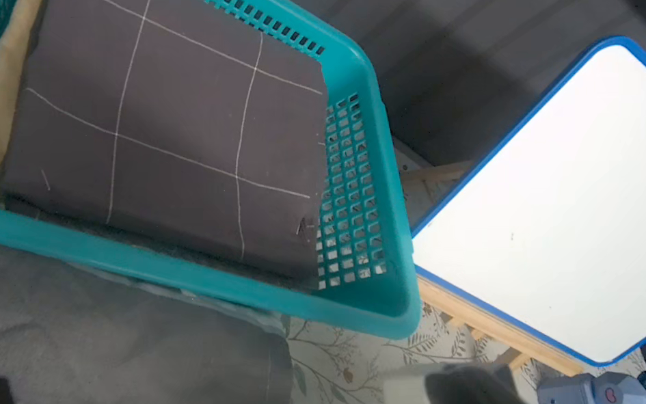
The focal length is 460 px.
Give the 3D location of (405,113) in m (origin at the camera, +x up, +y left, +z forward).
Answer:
(0.117, -0.106, 0.660)

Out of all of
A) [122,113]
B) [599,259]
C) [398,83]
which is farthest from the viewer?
[398,83]

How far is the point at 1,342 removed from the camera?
225 millimetres

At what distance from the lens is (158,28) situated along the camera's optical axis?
1.014 ft

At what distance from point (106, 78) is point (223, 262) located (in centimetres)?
14.5

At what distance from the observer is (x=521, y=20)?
0.545m

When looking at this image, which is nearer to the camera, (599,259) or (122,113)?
(122,113)

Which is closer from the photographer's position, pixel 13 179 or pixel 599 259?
pixel 13 179

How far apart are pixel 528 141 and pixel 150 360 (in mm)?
297

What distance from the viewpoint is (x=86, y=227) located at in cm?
26.3

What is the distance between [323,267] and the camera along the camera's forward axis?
40.3 cm

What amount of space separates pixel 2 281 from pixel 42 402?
64 millimetres

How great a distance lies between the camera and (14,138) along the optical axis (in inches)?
9.04

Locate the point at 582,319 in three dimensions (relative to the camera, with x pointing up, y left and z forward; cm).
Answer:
(-9.4, -22.7, 50.0)

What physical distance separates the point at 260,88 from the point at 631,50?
9.82 inches

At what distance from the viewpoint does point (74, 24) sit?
26.5 centimetres

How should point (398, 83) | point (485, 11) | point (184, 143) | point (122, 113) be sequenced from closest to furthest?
1. point (122, 113)
2. point (184, 143)
3. point (485, 11)
4. point (398, 83)

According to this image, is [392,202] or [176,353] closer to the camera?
[176,353]

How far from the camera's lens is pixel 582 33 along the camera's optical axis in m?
0.554

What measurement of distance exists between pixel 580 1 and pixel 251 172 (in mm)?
402

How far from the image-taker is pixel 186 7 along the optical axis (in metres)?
0.328

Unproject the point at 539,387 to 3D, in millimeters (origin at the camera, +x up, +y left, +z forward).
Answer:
(-190, -233, 622)

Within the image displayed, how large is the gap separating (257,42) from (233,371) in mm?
234
